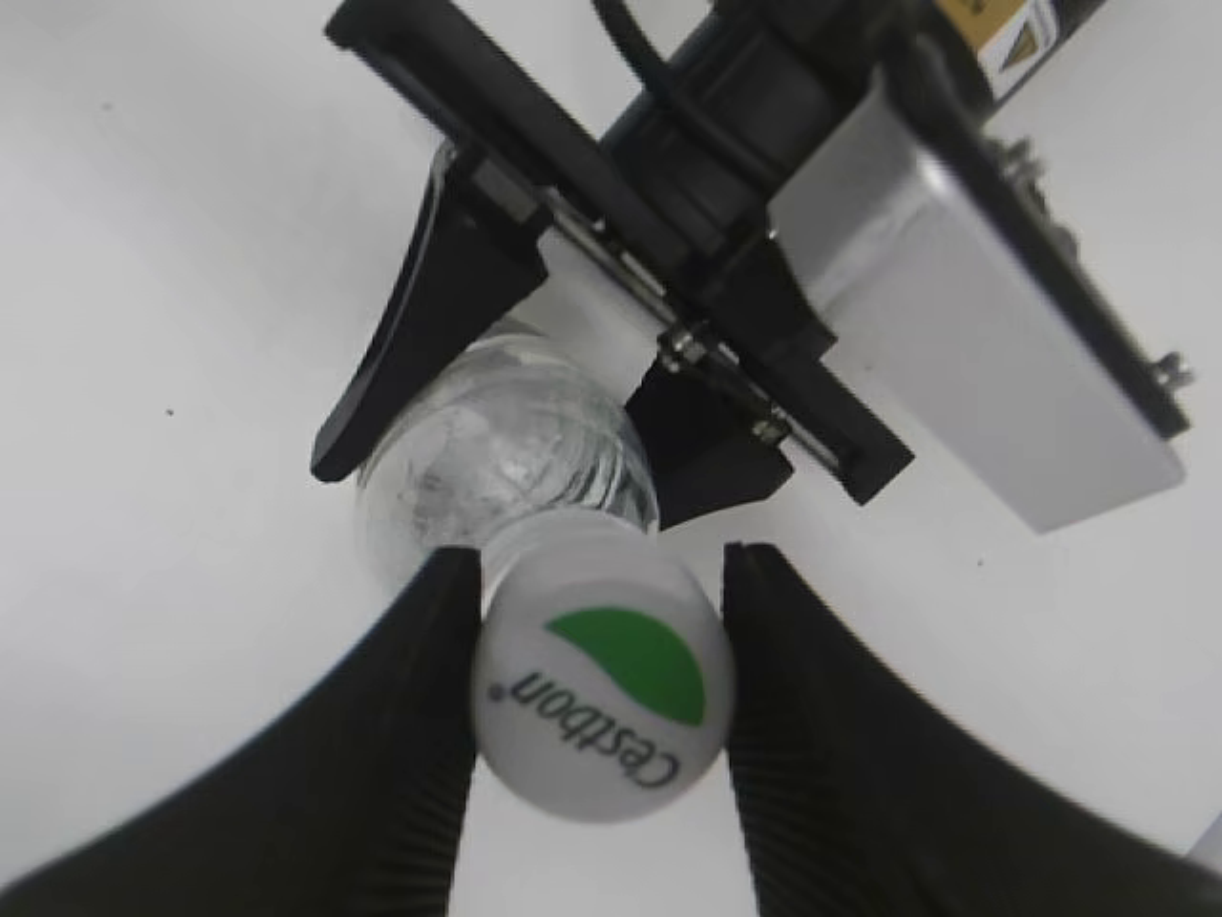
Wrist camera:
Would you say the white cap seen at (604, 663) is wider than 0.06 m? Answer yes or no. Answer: No.
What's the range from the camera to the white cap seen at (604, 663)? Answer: 0.106 m.
